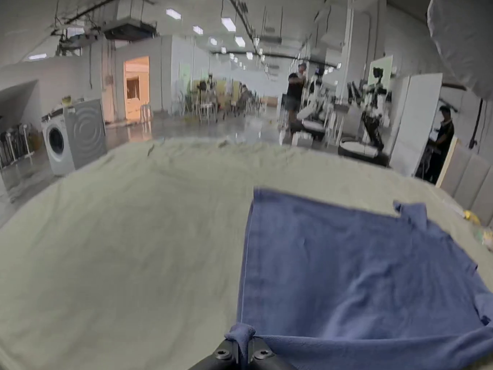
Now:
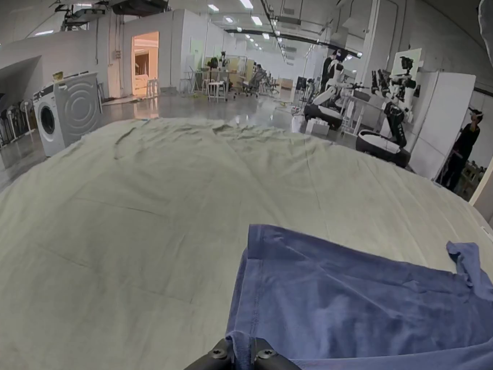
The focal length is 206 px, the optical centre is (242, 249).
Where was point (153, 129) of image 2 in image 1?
[171, 146]
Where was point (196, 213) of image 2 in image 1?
[230, 189]
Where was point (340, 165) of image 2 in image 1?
[317, 164]
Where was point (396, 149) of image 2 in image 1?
[374, 153]
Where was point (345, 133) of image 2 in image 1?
[329, 143]
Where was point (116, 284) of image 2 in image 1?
[194, 218]
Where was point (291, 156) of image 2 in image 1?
[281, 160]
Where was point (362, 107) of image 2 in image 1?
[343, 117]
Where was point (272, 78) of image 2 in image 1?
[257, 96]
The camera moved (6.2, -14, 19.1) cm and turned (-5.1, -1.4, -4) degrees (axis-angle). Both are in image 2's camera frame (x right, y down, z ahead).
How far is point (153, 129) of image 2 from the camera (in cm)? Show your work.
Match in image 1: (171, 146)
Lens distortion: too large to triangulate
Depth ≈ 59.7 cm
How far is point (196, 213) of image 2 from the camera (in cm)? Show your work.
Match in image 1: (230, 189)
Lens distortion: small
Corrected for the turn = (230, 189) rotated by (5.1, 1.4, 4) degrees = (240, 168)
Disparity in y = 168 - 213 = -45 px
Pixels from centre = 168 - 249 = -81 px
Depth = (focal length · move down - pixels from centre · move ahead) / disparity = (206 · (-14) - (-81) · 19.1) / (-45) = (-2884 - (-1547.1)) / (-45) = -1336.9 / (-45) = 29.7 cm
